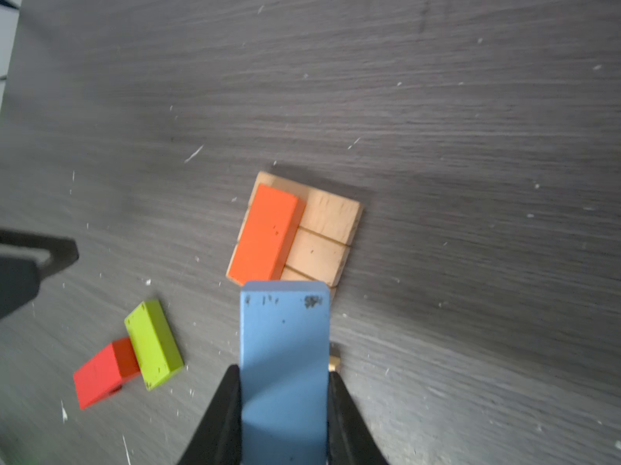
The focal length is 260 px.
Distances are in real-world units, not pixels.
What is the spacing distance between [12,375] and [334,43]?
503 mm

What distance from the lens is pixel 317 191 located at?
0.165 metres

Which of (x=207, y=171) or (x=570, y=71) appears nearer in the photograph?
(x=570, y=71)

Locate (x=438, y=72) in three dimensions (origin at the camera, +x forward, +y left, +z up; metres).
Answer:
(0.160, -0.075, 0.089)

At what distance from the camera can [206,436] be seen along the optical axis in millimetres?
60

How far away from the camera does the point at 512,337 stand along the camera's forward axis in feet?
0.448

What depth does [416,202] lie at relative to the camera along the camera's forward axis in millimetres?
158

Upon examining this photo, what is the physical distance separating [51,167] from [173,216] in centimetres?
23.0

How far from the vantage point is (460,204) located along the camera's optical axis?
0.492 feet

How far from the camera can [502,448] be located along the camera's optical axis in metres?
0.134

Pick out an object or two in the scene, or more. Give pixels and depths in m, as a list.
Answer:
- blue block [283,342]: 0.078 m

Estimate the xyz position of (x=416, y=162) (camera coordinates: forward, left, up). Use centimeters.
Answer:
(16.0, -6.2, 3.9)

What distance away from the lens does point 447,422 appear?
0.142 meters

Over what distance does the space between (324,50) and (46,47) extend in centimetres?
43.1

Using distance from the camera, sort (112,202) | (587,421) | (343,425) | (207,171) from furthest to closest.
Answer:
(112,202) > (207,171) > (587,421) > (343,425)

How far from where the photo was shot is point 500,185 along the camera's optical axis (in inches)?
5.69

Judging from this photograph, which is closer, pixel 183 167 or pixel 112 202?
pixel 183 167

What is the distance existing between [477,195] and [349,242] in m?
0.072
